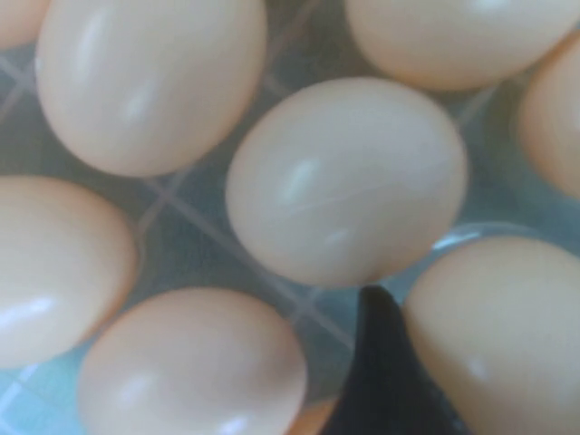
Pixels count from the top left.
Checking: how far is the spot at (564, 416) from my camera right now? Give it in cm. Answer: 9.3 cm
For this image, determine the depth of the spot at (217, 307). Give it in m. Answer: 0.124 m
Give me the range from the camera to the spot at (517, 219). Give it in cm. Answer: 14.4 cm
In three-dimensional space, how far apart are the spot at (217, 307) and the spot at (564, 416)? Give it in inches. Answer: 2.8 in
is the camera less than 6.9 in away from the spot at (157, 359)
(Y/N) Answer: Y
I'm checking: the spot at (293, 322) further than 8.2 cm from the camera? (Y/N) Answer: Y
